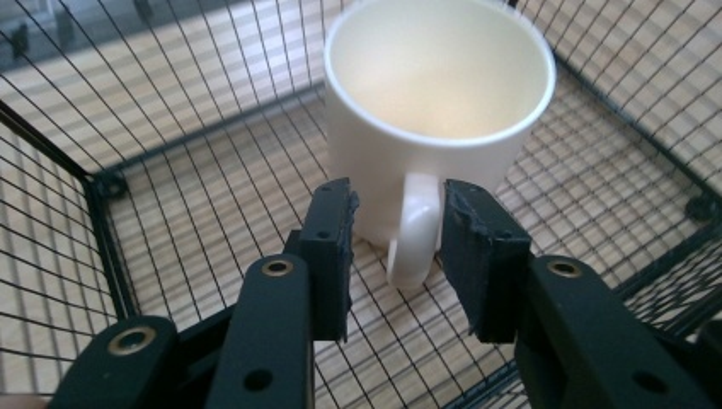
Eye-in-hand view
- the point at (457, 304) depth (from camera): 19 centimeters
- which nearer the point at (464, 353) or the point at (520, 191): The point at (464, 353)
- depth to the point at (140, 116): 25 centimeters
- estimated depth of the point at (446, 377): 18 centimeters
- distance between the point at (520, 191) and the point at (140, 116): 25 centimeters
